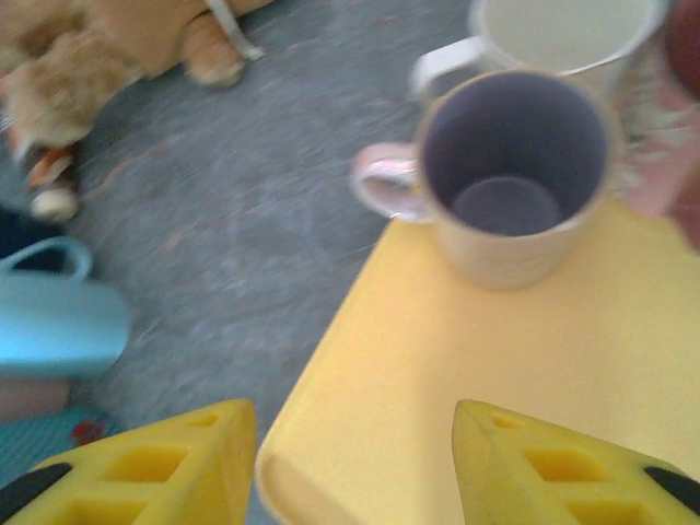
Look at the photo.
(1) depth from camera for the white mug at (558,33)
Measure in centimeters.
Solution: Estimated at 22.1 cm.
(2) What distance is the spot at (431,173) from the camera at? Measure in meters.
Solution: I'd estimate 0.224 m.
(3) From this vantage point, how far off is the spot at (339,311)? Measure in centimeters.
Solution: Roughly 30.4 cm.
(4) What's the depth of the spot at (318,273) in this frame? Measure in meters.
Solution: Its depth is about 0.332 m.
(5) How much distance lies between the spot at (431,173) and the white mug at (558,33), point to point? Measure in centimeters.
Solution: Somewhere around 9.8 cm.
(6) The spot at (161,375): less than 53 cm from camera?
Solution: yes
